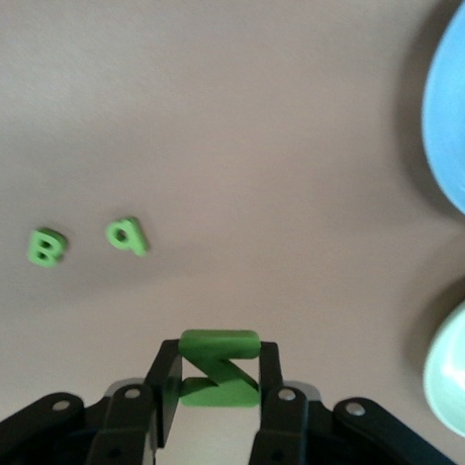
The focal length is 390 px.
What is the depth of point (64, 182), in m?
0.304
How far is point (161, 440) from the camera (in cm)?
12.9
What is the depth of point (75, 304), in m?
0.352
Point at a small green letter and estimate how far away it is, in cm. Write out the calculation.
Location: (49, 245)
Edges: (30, 242), (63, 253)
Size in the image = sqrt((63 - 30)^2 + (253 - 242)^2) = 35 px
Physical size ≈ 2.8 cm
Depth = focal length * physical size / size in the image = 390 * 2.8 / 35 = 31.2 cm
